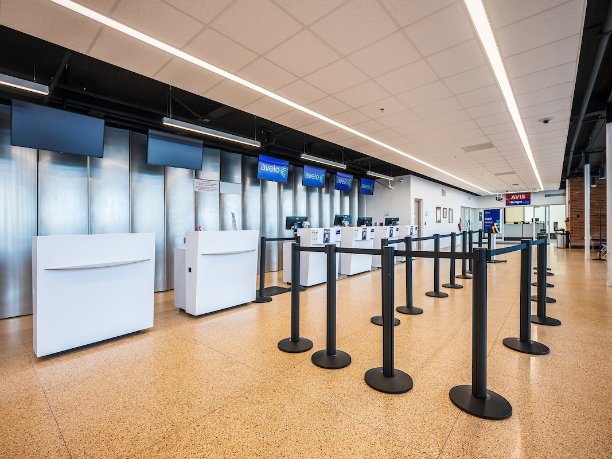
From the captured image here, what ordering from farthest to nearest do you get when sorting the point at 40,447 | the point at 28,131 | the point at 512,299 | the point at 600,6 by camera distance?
1. the point at 512,299
2. the point at 28,131
3. the point at 600,6
4. the point at 40,447

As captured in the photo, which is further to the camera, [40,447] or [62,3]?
[62,3]

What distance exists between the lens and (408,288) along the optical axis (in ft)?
13.7

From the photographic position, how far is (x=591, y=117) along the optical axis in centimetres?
616

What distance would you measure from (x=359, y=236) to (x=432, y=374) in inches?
190

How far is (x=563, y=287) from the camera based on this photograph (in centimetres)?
558

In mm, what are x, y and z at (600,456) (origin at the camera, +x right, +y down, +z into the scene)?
(1600, 1232, 1532)

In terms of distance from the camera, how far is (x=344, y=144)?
6967mm

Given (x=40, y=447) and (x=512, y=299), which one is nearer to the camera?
(x=40, y=447)

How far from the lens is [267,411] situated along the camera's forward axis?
1.92m

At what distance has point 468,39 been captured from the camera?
3.02m

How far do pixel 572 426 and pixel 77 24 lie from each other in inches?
201

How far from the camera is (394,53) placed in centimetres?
323

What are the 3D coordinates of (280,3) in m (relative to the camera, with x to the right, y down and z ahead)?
(-0.23, -2.02, 2.50)

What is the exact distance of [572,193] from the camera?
13.9 meters

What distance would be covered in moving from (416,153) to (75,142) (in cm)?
753

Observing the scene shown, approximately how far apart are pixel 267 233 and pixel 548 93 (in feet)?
21.2

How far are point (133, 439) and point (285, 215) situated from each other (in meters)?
7.09

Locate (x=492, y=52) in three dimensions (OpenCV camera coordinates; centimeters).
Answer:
(217, -206, 327)

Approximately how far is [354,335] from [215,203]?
4.79m

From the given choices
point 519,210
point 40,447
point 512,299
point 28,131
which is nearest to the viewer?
point 40,447

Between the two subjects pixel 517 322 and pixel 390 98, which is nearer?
pixel 517 322

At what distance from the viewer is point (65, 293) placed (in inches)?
112
